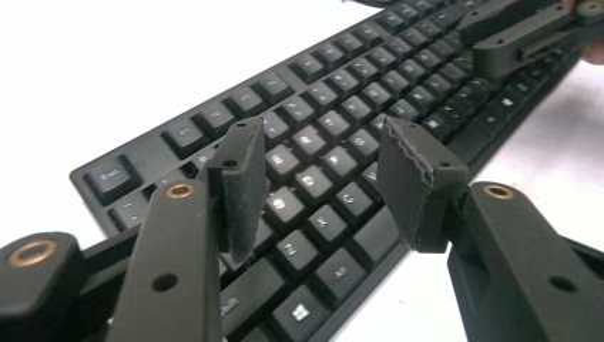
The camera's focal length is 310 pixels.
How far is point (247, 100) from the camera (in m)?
0.166
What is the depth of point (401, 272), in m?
0.155
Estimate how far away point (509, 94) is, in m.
0.207
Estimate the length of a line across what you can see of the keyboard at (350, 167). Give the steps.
Actual size ≈ 13.3 cm
Endpoints: (293, 56), (399, 262)
Size in pixels = √((399 - 293)² + (262 - 56)²) = 232 px
